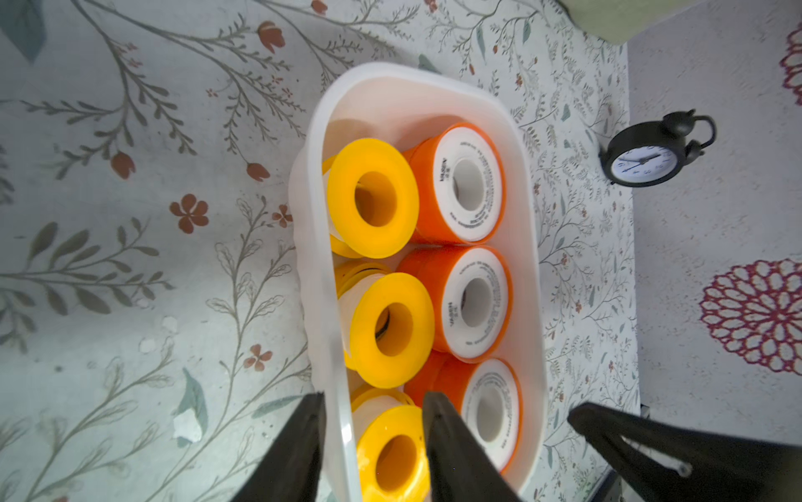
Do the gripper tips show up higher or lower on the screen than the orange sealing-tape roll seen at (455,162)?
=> Lower
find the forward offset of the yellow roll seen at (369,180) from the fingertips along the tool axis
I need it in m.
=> 0.09 meters
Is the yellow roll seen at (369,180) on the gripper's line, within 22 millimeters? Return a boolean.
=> False
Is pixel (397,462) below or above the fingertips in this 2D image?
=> Below
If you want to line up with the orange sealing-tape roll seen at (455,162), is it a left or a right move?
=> Right
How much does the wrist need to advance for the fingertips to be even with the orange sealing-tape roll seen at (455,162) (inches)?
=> 4 inches
